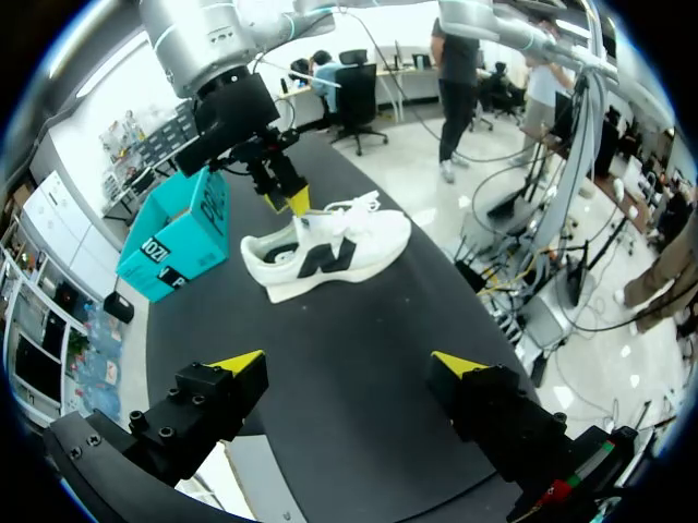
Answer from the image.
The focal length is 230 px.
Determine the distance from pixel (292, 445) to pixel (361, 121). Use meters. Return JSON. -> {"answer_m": 2.446}
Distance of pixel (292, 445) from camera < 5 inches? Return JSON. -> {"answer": false}
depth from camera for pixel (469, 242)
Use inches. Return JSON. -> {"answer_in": 41.9}
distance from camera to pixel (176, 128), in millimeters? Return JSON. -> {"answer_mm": 1704}
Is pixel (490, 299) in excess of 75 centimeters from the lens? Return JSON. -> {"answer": true}
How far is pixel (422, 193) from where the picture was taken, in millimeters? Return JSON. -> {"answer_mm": 1670}
